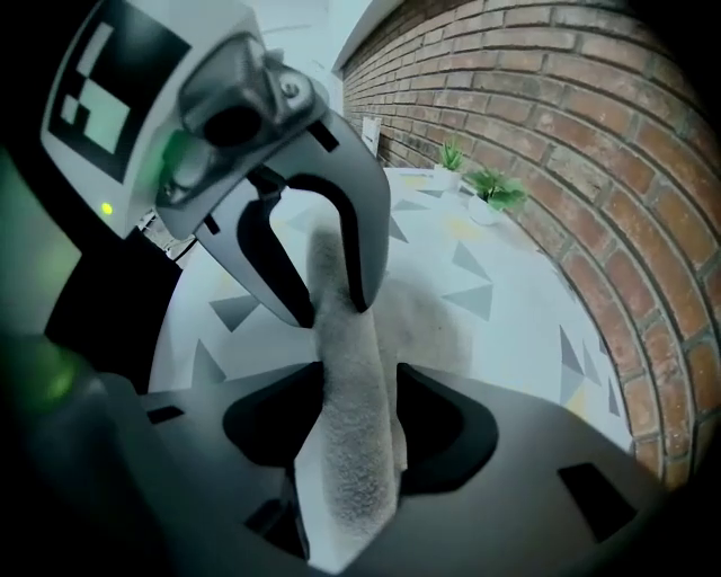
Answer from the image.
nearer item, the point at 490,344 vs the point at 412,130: point at 490,344
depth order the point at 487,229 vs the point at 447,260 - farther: point at 487,229
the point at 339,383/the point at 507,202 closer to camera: point at 339,383
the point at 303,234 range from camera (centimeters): 22.4
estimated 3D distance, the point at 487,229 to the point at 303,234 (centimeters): 30.3
